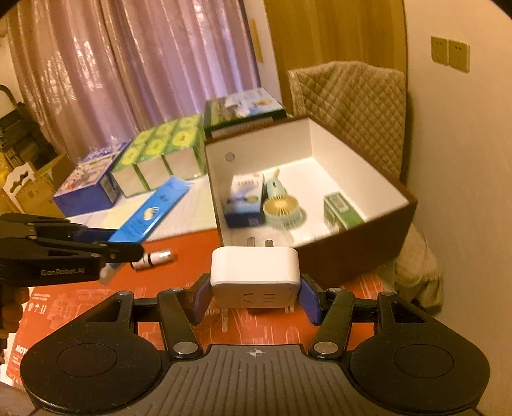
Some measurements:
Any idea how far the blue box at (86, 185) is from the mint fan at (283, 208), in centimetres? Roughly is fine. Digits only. 54
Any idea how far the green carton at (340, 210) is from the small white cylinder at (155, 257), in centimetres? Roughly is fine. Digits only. 32
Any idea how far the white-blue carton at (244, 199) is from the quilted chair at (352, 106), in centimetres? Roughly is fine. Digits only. 53
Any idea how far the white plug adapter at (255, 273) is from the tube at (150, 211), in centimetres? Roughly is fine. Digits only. 15
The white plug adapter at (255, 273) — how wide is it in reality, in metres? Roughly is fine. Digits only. 0.05
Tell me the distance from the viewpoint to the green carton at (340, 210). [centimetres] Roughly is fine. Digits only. 34
